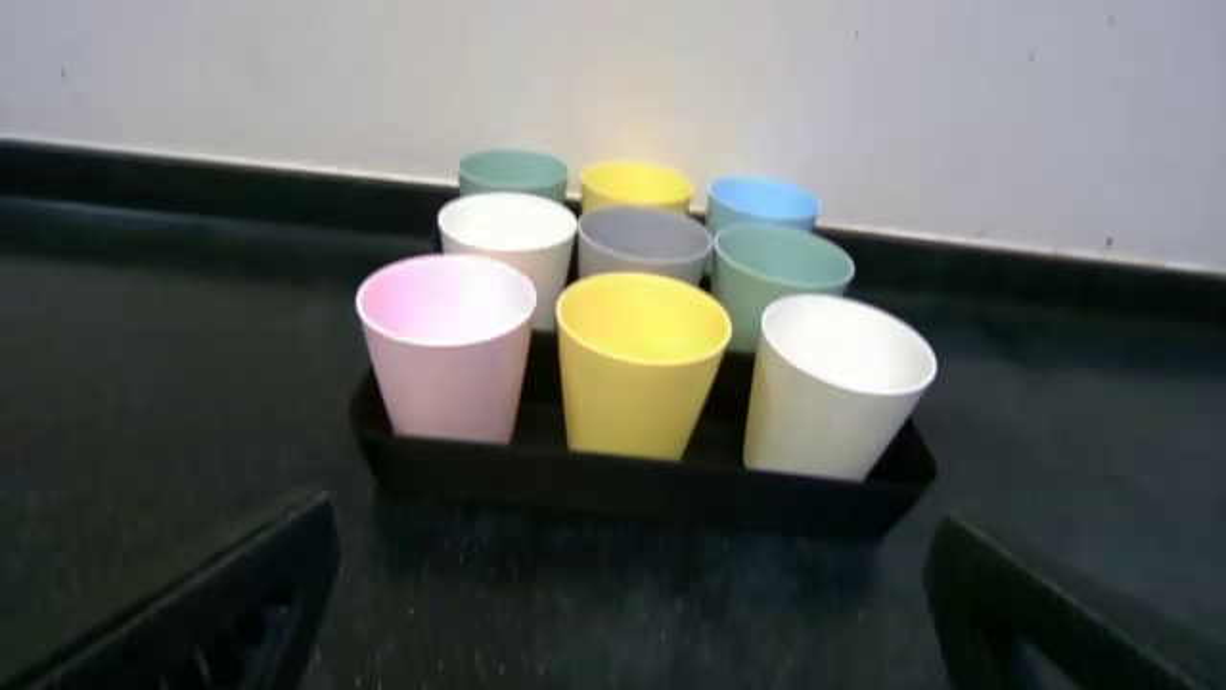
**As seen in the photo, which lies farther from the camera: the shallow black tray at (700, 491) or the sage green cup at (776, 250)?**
the sage green cup

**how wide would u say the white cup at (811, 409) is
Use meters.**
0.064 meters

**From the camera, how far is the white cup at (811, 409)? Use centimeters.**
25.2 centimeters

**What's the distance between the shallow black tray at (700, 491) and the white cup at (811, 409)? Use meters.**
0.059 meters

